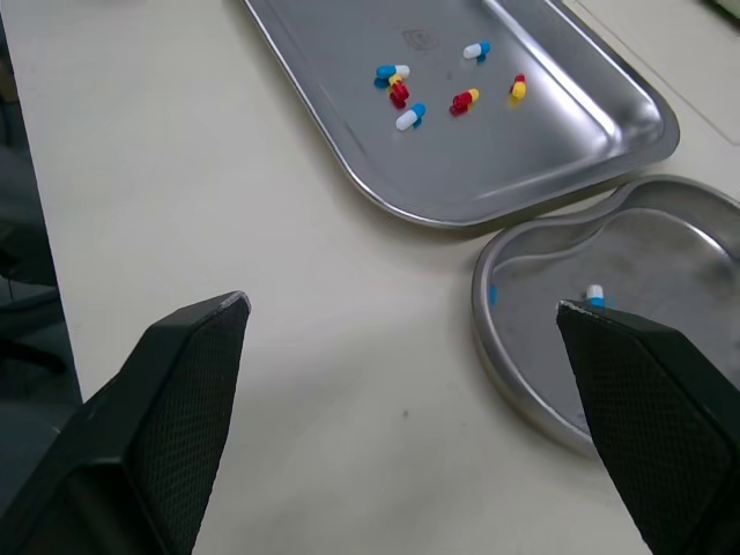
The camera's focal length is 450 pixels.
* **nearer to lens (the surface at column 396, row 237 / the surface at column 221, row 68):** surface at column 396, row 237
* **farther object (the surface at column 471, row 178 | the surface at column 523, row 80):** surface at column 523, row 80
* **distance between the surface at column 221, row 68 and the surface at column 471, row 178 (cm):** 15
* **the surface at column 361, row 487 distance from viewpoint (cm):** 15
